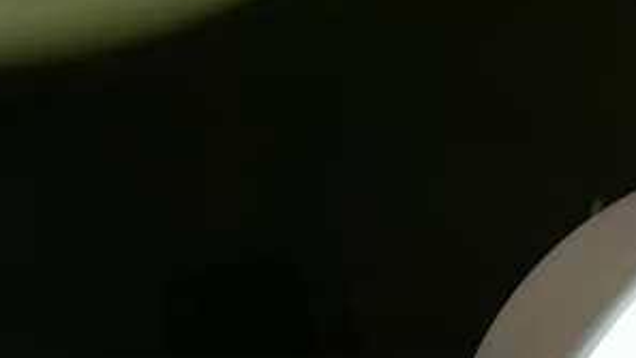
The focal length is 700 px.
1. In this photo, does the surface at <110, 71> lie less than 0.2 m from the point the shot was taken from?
yes
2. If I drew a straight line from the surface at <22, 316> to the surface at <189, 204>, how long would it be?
About 3.2 cm.
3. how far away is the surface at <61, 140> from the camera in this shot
Somewhere near 12.0 cm.
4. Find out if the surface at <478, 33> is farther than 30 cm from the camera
no
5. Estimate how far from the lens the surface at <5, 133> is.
Looks like 12.0 cm.
